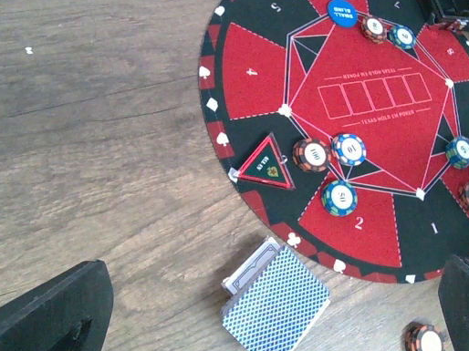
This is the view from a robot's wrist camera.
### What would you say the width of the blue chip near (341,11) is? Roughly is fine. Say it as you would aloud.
five centimetres

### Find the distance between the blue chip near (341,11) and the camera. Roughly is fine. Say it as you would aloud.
fifty-two centimetres

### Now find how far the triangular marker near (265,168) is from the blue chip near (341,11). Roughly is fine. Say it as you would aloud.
twenty-eight centimetres

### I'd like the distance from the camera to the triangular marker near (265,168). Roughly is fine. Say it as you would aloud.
thirty-nine centimetres

